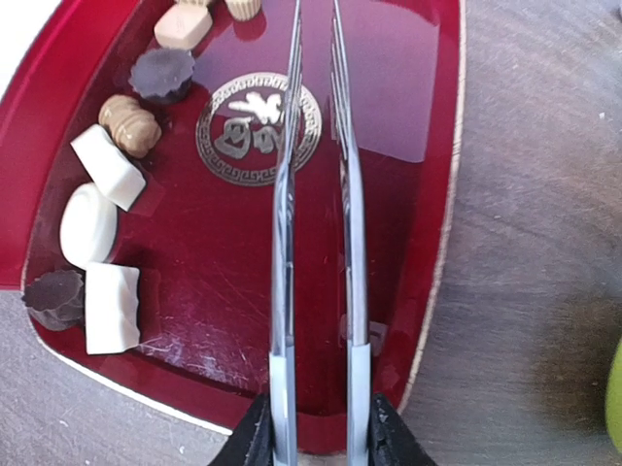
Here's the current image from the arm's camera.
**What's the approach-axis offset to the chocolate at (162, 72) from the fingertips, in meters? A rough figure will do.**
about 0.07 m

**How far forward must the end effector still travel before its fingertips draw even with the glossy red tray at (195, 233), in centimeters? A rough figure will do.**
about 6 cm

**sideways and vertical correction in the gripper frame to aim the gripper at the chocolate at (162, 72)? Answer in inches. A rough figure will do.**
left: 3 in, then up: 4 in

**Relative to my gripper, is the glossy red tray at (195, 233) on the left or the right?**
left

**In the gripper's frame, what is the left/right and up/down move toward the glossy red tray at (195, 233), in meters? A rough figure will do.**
left: 0.05 m, then up: 0.03 m

